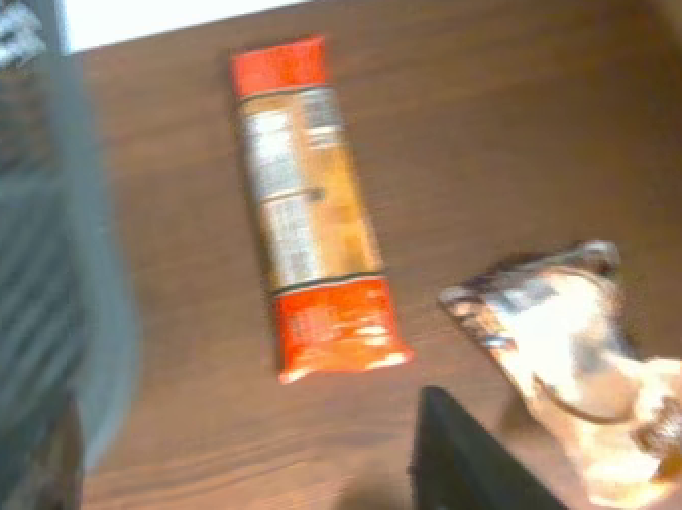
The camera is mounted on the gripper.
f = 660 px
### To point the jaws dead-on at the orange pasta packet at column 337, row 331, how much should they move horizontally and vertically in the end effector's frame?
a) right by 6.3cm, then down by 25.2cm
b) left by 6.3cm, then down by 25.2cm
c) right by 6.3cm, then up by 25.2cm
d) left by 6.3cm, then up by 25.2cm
a

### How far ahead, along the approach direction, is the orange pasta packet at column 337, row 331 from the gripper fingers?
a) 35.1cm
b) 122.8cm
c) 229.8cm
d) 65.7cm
a

